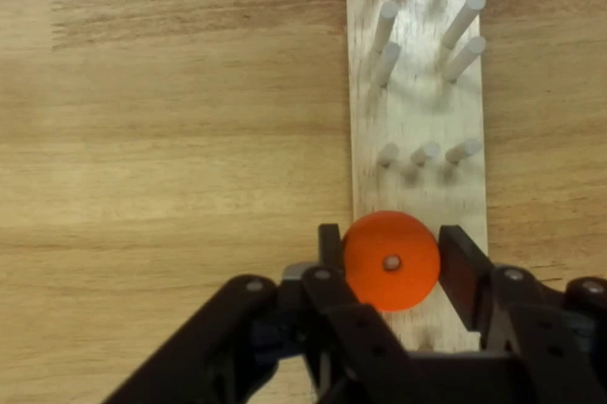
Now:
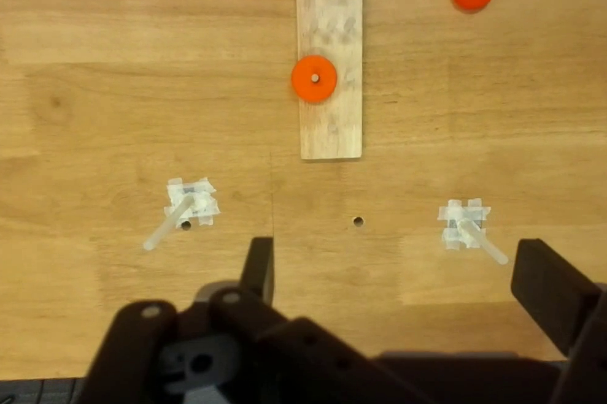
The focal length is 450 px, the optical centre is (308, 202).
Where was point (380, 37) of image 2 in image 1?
[519, 160]
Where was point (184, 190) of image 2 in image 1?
out of view
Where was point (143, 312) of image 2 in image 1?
on the gripper
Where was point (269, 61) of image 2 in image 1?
[306, 213]
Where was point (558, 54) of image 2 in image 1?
out of view
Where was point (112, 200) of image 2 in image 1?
out of view
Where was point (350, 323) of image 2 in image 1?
out of view
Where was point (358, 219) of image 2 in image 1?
out of view
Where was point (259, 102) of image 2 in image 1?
hidden
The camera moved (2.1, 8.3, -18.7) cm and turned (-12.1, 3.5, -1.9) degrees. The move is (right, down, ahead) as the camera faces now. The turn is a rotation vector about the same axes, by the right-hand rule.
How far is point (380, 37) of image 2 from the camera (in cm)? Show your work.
Same point in image 1: (519, 160)
Lens distortion: small
Without the rotation = (519, 160) rotated by (12.1, -3.5, 1.9) degrees = (497, 70)
Shift in x = 497 − 380 = 117 px
Pixels from centre = 497 − 308 = 189 px
Depth = (focal length × move right − pixels from centre × move ahead) ÷ shift = (450 × 2.1 − 189 × (-18.7)) ÷ 117 = (945 − (-3534.3)) ÷ 117 = 4479.3 ÷ 117 = 38.3 cm
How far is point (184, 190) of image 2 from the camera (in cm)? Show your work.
Same point in image 1: out of view, so can't triangulate
Depth by eye ≈ 40.7 cm
